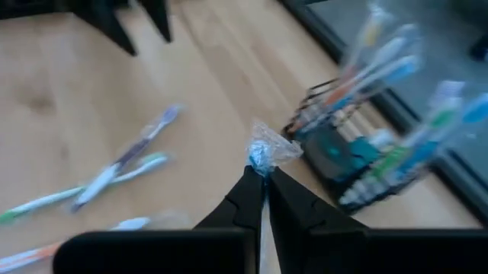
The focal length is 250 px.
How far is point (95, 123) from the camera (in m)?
0.34
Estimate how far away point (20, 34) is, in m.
0.40
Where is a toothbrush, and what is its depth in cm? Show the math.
Pixel: (110, 171)
Endpoints: (71, 210), (178, 105)
Size in pixels = √((178 − 71)² + (210 − 105)²) = 150 px
True size ≈ 18.9 cm
Distance = focal length × true size ÷ size in pixels = 250 × 18.9 ÷ 150 = 31.5 cm
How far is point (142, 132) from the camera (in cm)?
34.7
